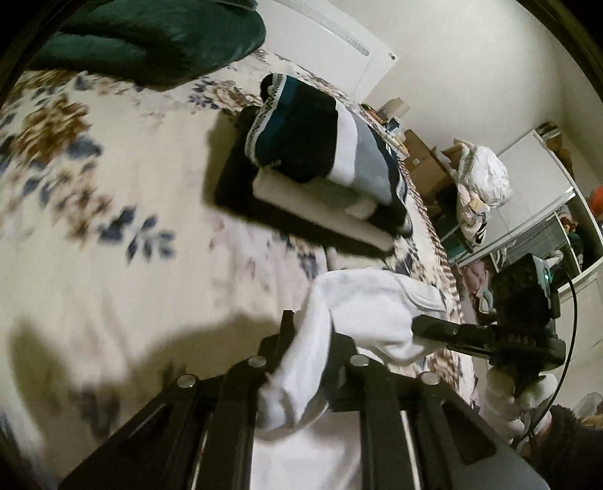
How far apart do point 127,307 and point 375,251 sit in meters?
0.382

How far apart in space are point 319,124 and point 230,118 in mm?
202

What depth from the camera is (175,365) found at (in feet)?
0.489

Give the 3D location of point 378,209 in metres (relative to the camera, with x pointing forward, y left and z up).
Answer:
(0.287, -0.096, 0.060)

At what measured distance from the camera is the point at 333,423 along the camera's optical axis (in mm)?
196

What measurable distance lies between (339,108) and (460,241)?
181.8cm

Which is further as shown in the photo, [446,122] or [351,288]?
[446,122]

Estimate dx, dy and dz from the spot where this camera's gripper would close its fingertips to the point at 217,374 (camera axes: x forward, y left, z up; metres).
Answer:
(0.036, 0.074, -0.066)

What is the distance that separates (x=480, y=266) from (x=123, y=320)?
9.731 feet

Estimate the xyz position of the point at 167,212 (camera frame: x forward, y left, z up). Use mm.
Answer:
(207, 143, 45)

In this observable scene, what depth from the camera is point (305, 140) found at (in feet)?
0.753

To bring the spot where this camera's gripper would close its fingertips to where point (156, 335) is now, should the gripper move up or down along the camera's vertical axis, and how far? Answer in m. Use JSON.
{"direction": "down", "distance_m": 0.029}

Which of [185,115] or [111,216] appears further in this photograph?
[185,115]

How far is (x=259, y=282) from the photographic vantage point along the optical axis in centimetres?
23.2

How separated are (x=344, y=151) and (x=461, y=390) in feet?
1.908

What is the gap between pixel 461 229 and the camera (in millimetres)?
1540

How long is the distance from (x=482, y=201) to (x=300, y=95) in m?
1.865

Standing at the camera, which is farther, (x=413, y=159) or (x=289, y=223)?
(x=413, y=159)

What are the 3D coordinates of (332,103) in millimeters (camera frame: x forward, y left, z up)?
(271, -39, 213)

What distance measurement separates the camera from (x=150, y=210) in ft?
0.641

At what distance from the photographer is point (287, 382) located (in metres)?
0.082

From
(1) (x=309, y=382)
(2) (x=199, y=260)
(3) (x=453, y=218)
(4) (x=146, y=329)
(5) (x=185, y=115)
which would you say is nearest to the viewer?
(1) (x=309, y=382)

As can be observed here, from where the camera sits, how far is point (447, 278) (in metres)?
0.617

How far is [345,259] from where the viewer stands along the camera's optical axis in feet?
1.128

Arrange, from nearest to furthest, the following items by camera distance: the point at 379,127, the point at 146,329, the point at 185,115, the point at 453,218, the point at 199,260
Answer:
the point at 146,329
the point at 199,260
the point at 185,115
the point at 379,127
the point at 453,218

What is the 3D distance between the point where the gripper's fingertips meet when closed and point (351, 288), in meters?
0.048

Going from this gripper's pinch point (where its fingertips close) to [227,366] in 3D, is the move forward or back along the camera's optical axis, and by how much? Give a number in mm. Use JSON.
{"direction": "forward", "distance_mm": 45}
